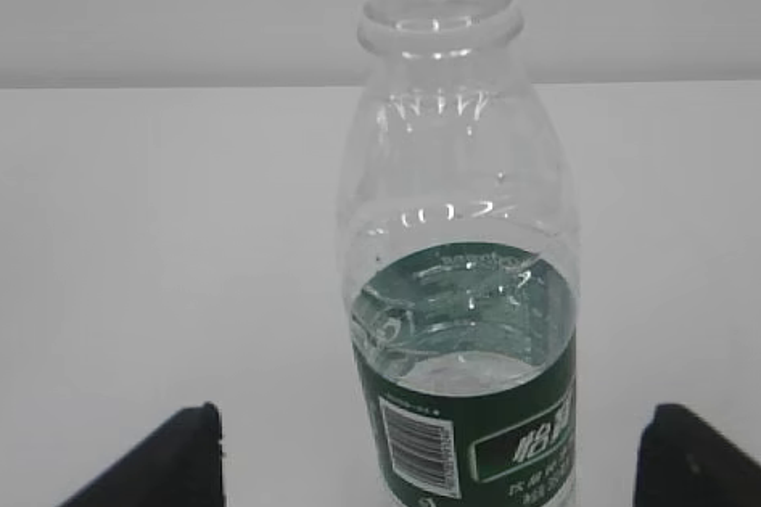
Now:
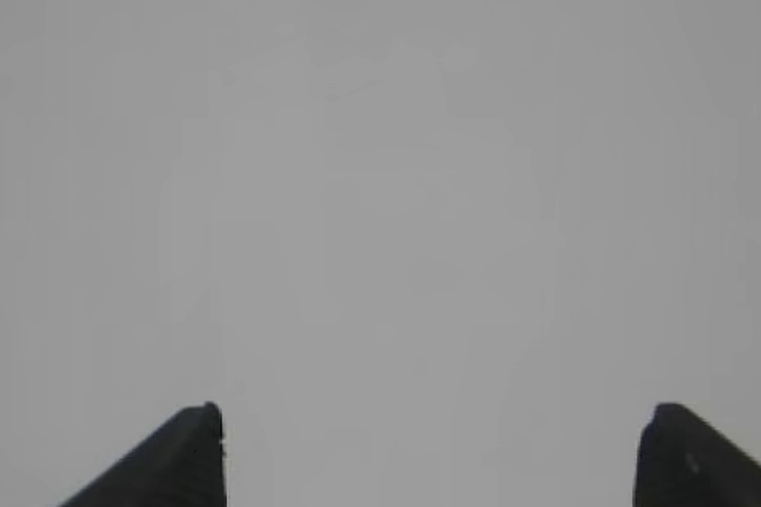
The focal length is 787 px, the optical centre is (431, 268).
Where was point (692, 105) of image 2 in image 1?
out of view
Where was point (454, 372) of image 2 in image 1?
out of view
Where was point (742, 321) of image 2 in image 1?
out of view
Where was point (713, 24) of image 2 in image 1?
out of view
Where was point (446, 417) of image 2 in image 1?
out of view
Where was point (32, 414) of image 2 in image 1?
out of view
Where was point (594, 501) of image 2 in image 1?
out of view
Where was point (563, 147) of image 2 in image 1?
out of view
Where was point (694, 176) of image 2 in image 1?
out of view
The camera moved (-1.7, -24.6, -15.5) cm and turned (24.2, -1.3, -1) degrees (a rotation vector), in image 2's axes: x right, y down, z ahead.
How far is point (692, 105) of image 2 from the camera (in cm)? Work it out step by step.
Match in image 1: out of view, so can't triangulate
Depth ~ 54.3 cm
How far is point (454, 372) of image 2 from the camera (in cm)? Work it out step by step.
Match in image 1: out of view, so can't triangulate
Depth ~ 59.5 cm
